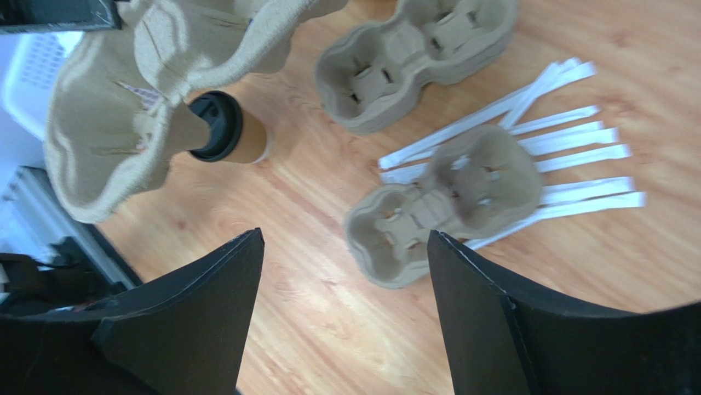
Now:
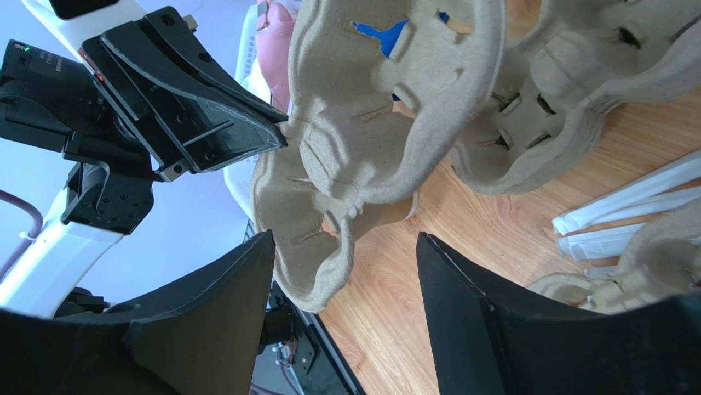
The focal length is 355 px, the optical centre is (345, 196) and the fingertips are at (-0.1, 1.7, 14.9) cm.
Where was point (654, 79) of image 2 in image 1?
[451, 64]
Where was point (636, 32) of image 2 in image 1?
[439, 42]
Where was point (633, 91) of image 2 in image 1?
[441, 70]
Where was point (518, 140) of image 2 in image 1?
[366, 97]
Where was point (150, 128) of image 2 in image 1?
out of view
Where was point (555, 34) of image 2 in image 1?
[402, 26]
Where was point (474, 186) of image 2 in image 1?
[338, 119]
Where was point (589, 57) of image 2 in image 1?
[420, 44]
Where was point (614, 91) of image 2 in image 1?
[432, 66]
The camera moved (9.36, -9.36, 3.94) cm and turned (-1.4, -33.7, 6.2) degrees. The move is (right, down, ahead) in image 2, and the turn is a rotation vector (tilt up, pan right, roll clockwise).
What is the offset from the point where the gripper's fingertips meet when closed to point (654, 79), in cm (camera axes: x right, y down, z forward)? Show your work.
Same point in image 1: (451, 64)
Lens distortion: small
With the camera's turn undone = (451, 64) rotated by (1.4, 33.7, -6.2) degrees = (748, -44)
Shift in y = -44 - 79 = -123 px
Pixels from centre = -44 - 196 = -240 px
Depth = (focal length * move down - pixels from centre * move ahead) / shift = (355 * (-9.36) - (-240) * 3.94) / (-123) = (-3322.8 - (-945.6)) / (-123) = -2377.2 / (-123) = 19.3 cm
Right of the camera ~ 17.0 cm
Down from the camera ~ -6.4 cm
Offset = (right, down, depth) - fingertips = (17.0, -6.4, 19.3) - (-0.1, 1.7, 14.9) = (17.1, -8.1, 4.4) cm
Would closing now pinch that exact spot? no
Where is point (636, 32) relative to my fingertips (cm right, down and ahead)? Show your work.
Same point in image 1: (439, 42)
Lens distortion: small
With the camera's turn undone = (439, 42) rotated by (1.4, 33.7, -6.2) degrees = (718, -67)
Shift in y = -67 - 32 = -99 px
Pixels from centre = -67 - 196 = -263 px
Depth = (focal length * move down - pixels from centre * move ahead) / shift = (355 * (-9.36) - (-263) * 3.94) / (-99) = (-3322.8 - (-1036.22)) / (-99) = -2286.58 / (-99) = 23.1 cm
Right of the camera ~ 19.2 cm
Down from the camera ~ -10.8 cm
Offset = (right, down, depth) - fingertips = (19.2, -10.8, 23.1) - (-0.1, 1.7, 14.9) = (19.3, -12.5, 8.2) cm
Would closing now pinch that exact spot? no
